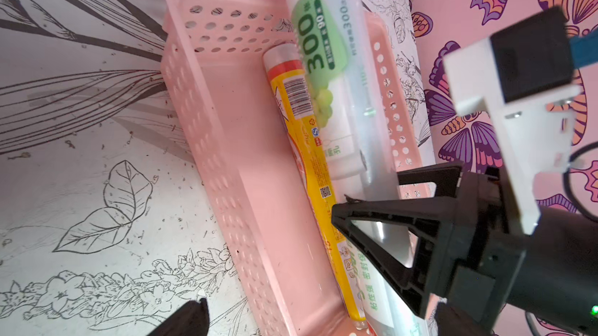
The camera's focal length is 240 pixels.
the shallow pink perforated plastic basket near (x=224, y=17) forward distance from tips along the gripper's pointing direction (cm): 14.1
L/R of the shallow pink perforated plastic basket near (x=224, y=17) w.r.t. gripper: left
